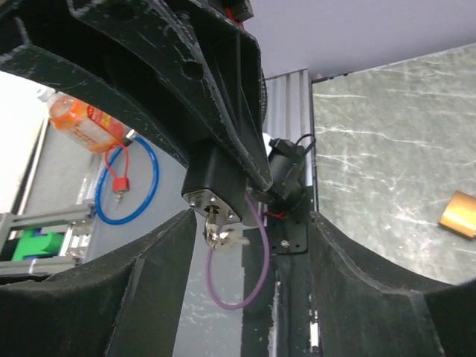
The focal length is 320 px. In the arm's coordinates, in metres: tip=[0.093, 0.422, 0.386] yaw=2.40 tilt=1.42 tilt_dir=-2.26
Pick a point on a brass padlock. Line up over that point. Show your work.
Brass padlock: at (465, 212)
Spot straight below the gripper: (358, 318)
Error right in the picture: about 0.165 m
Error up in the picture: about 0.123 m
Picture right, in the arm's axes = (cos(yaw), sin(yaw)) = (cos(2.40), sin(2.40)) = (-0.737, 0.675)
Picture up, in the arm's axes = (-sin(yaw), cos(yaw)) = (-0.675, -0.737)
Move = error right * picture right + error up * picture up = 0.165 * (-0.737, 0.675) + 0.123 * (-0.675, -0.737) = (-0.205, 0.021) m
Goal = tip + move = (0.093, 0.422) + (-0.205, 0.021) = (-0.112, 0.443) m
Length of the move = sqrt((-0.205)^2 + 0.021^2) = 0.206 m
Lined up before the move (within 0.02 m)? 0.206 >= 0.02, so no
